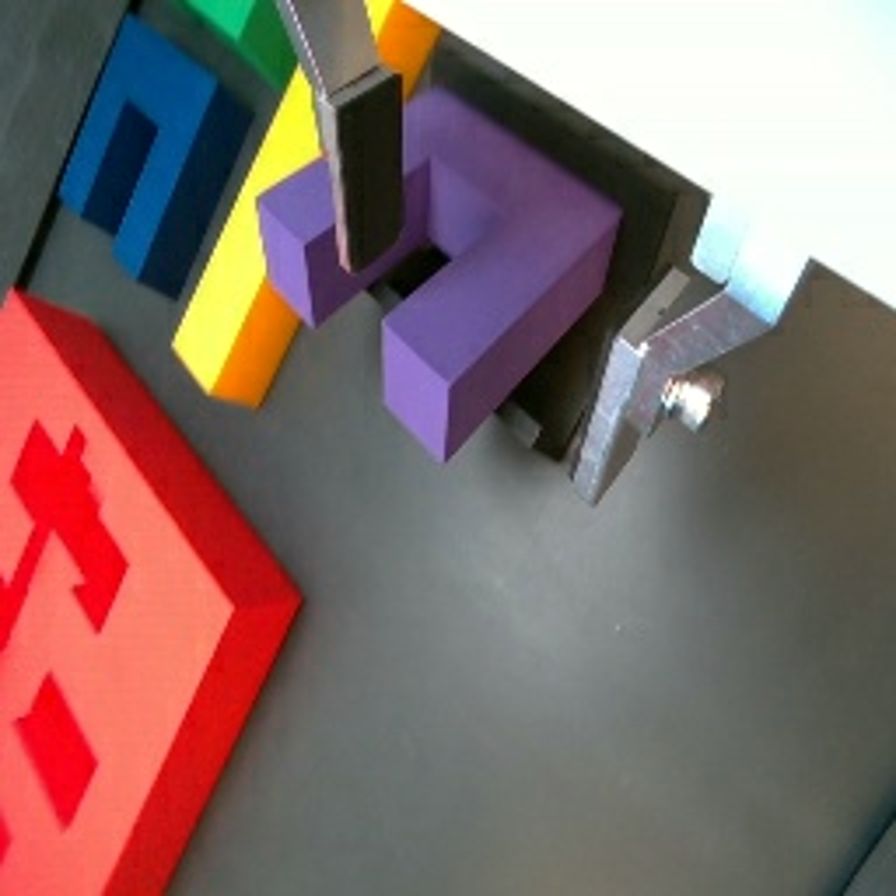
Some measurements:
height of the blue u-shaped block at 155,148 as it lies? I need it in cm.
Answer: 3 centimeters.
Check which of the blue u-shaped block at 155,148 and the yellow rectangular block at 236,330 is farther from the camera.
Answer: The blue u-shaped block.
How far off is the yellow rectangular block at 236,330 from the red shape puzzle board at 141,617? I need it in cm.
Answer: 12 centimeters.
